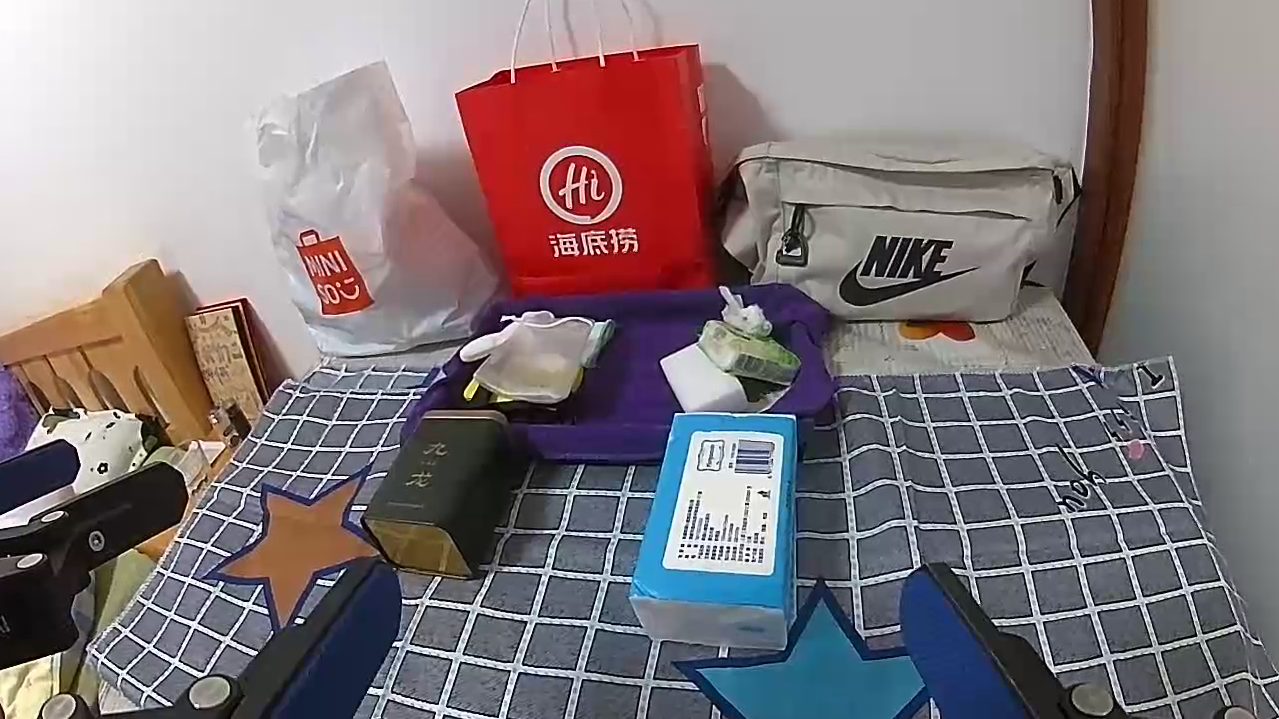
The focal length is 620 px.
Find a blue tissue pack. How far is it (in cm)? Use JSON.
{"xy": [724, 522], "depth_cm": 36.4}
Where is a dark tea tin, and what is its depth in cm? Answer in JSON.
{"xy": [440, 492], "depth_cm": 40.9}
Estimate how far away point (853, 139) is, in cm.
63.7
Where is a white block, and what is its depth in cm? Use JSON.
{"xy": [700, 375], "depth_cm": 51.3}
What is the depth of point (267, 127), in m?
0.492
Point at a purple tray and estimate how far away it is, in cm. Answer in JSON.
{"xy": [629, 427], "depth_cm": 47.6}
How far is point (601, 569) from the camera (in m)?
0.419
